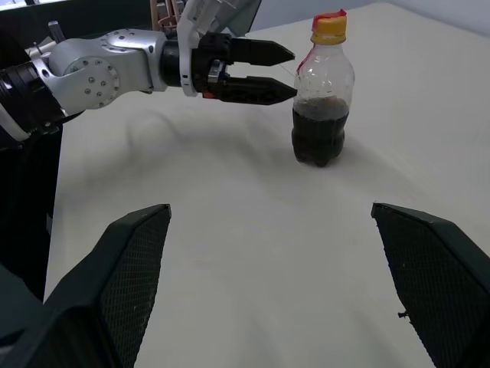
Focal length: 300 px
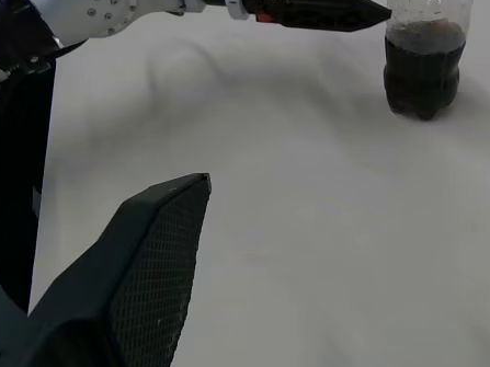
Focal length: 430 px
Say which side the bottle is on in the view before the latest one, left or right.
right
